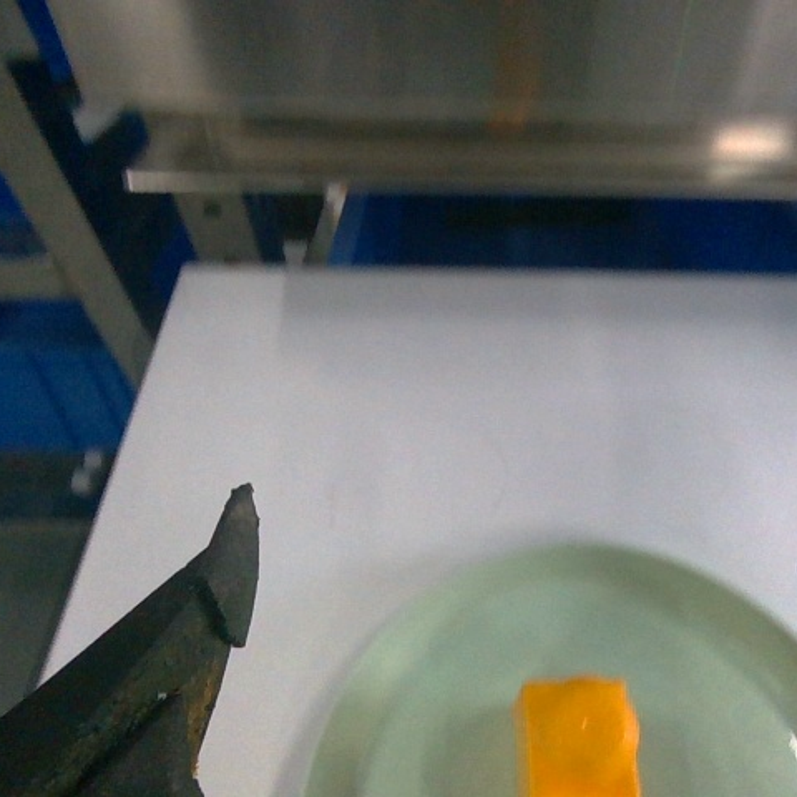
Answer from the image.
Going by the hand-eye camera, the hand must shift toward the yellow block down.
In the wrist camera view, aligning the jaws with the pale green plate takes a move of 18 mm left and 132 mm down.
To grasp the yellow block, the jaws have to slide right.
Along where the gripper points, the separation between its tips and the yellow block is 32 mm.
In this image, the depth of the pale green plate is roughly 229 mm.
